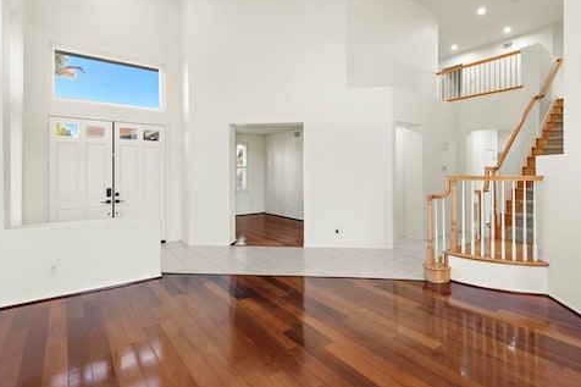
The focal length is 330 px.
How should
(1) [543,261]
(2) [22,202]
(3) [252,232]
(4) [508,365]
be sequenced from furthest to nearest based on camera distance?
(3) [252,232] → (2) [22,202] → (1) [543,261] → (4) [508,365]

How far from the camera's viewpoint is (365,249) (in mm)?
5474

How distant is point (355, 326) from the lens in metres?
2.83

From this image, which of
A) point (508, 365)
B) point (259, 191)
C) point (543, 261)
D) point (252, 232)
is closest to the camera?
point (508, 365)

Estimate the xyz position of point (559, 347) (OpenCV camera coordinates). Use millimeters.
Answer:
(2018, 1147, 2378)

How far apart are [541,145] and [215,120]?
5945 mm

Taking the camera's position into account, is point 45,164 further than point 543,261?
Yes

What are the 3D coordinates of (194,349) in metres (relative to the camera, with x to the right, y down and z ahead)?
(-0.70, 1.15, 2.58)

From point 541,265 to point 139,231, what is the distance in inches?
180

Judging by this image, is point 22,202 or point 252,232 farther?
point 252,232

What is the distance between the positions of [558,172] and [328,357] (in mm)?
2913

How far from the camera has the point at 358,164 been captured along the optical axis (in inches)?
220

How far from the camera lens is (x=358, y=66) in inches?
228

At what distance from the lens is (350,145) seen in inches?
221

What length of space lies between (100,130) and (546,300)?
6599 mm

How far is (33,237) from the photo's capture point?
362 centimetres

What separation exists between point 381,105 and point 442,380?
14.3 feet

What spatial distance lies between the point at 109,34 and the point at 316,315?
5.67 meters

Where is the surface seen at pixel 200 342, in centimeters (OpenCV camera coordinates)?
(-68, 115, 268)

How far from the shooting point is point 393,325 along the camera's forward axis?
2.82 meters

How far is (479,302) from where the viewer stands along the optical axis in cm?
322

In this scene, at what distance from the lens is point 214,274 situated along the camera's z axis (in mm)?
4407

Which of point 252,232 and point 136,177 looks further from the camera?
point 252,232
